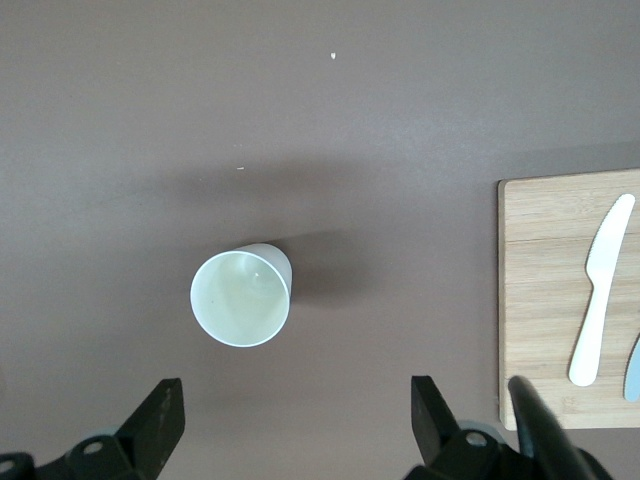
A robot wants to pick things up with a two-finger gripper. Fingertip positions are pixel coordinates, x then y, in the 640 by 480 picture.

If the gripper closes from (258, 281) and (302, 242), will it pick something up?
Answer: Yes

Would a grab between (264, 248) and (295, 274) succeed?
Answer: No

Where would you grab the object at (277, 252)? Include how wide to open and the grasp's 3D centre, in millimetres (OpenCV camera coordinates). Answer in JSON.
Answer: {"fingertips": [[267, 271], [290, 248]], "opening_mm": 28, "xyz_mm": [-36, 15, 315]}

